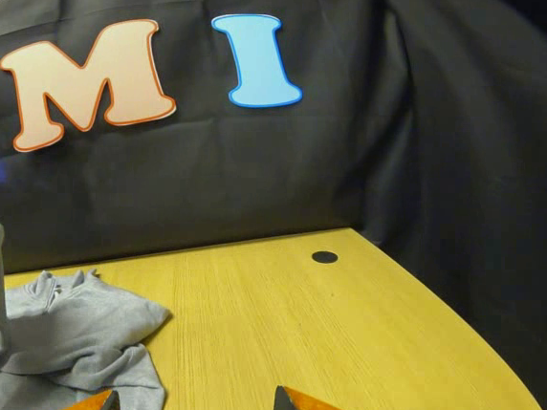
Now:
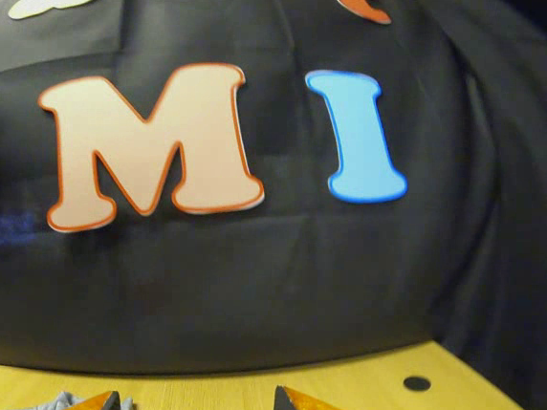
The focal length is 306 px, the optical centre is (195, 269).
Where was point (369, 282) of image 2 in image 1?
[271, 170]
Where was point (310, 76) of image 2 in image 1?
[216, 19]
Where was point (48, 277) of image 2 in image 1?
[20, 189]
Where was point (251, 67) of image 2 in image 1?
[165, 18]
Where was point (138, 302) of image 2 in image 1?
[88, 197]
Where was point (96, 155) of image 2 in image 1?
[45, 95]
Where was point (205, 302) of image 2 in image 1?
[137, 191]
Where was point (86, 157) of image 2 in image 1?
[38, 98]
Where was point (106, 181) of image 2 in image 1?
[55, 112]
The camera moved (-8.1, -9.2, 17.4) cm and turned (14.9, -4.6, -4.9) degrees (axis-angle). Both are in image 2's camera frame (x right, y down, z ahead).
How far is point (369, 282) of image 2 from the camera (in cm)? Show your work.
Same point in image 1: (271, 170)
Lens distortion: too large to triangulate
Depth ≈ 50.0 cm
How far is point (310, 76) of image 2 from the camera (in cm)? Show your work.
Same point in image 1: (216, 19)
Lens distortion: too large to triangulate
Depth ≈ 44.8 cm
